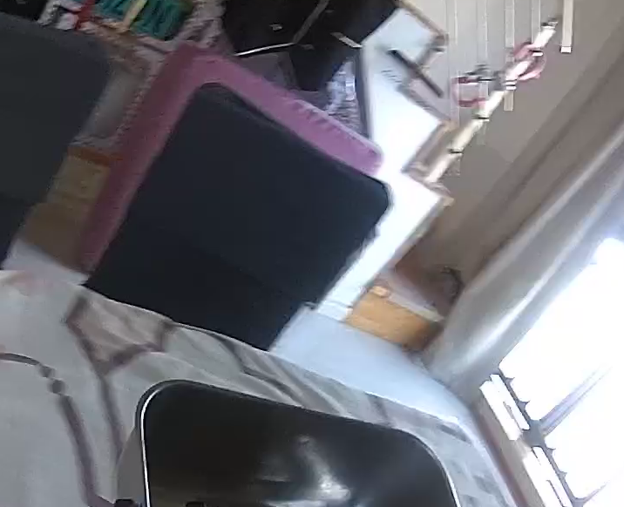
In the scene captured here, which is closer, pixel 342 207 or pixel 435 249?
pixel 342 207

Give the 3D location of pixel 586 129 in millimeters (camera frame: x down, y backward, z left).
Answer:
(-632, -2937, -1343)

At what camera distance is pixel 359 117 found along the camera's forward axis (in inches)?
86.25

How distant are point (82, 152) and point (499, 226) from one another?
6.611 ft

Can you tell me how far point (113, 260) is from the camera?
106.1cm

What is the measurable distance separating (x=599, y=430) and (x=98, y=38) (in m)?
2.46

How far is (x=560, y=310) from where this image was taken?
299.3 cm

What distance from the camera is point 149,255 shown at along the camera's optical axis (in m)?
1.06

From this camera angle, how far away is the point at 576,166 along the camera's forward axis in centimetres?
283.9

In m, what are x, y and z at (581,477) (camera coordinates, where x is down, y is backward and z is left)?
(0.899, -2.558, -1.218)

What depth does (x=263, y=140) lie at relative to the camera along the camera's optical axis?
98.5cm

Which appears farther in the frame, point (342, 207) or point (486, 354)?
point (486, 354)

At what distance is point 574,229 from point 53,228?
7.042ft

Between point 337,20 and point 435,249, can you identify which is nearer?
point 337,20

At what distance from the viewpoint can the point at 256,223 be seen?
3.480ft

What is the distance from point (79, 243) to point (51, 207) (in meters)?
0.17

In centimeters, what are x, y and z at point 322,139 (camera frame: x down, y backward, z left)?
(-34.5, -197.3, -4.1)

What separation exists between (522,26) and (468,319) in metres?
1.32

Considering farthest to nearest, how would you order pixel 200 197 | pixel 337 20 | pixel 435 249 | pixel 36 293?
pixel 435 249 > pixel 337 20 > pixel 200 197 > pixel 36 293

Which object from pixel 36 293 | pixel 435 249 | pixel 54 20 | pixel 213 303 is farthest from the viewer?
pixel 435 249

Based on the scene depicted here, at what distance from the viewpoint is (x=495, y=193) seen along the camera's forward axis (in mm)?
3185

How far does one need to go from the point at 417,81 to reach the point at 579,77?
1237 millimetres

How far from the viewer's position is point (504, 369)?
9.947 feet
